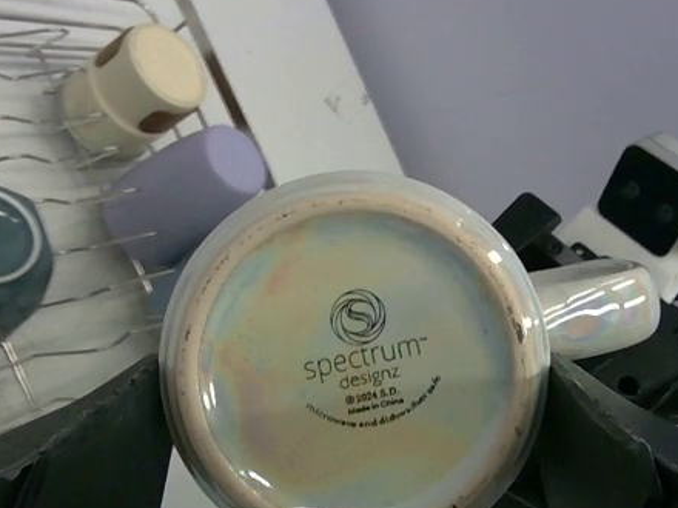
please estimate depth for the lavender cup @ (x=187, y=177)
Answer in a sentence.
The lavender cup @ (x=187, y=177) lies at roughly 40.9 centimeters from the camera.

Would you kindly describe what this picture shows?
A shiny, iridescent mug is held with its printed base facing the camera, with other cups on a wire rack to the left and a pale purple wall behind.

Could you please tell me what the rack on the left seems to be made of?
Metal wire

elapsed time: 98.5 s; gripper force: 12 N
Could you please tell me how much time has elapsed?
The elapsed time is 98.5 s.

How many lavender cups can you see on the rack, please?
One

